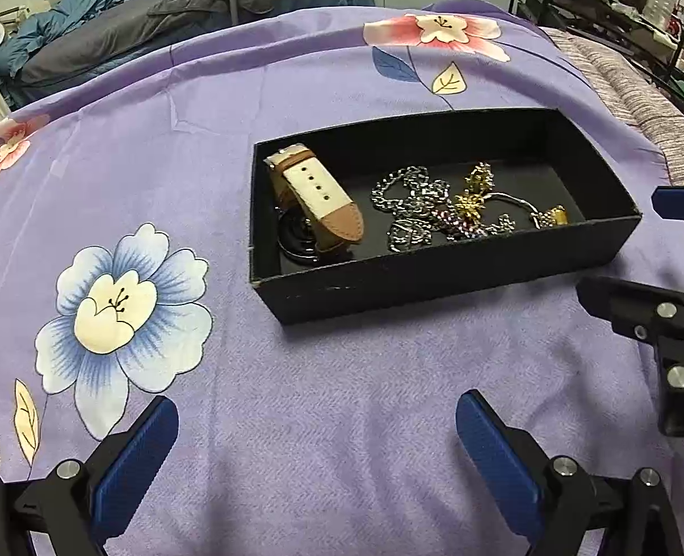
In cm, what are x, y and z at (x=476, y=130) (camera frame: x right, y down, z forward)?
(8.4, -9.1, 19.0)

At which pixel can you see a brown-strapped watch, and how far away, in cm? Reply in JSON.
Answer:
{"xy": [318, 197], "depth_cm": 13.8}

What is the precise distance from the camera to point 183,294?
0.602 feet

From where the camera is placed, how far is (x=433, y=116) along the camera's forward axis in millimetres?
180

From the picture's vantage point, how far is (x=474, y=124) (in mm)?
186

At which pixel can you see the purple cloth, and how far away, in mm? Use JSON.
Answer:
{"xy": [318, 396], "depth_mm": 148}

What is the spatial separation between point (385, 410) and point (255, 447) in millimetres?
60

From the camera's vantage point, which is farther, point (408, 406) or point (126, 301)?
point (126, 301)

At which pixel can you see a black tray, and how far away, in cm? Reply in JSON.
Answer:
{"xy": [432, 285], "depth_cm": 15.6}

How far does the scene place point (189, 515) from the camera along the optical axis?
11.8cm

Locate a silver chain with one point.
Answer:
[409, 197]

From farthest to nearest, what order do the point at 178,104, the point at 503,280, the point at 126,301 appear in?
the point at 178,104 > the point at 126,301 > the point at 503,280

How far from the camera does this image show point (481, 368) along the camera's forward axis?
14.6 centimetres

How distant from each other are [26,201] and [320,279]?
0.350 m

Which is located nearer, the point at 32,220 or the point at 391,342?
the point at 391,342

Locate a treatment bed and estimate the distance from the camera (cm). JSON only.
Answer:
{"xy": [221, 11], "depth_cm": 58.4}

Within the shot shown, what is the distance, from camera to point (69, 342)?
0.168 meters

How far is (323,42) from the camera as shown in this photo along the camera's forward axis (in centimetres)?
30.4

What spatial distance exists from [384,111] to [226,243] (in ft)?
0.523

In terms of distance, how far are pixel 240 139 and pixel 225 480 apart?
0.237 metres

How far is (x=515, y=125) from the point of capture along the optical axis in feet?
0.612

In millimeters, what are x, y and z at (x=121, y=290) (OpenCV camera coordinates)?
(-138, 6, 187)
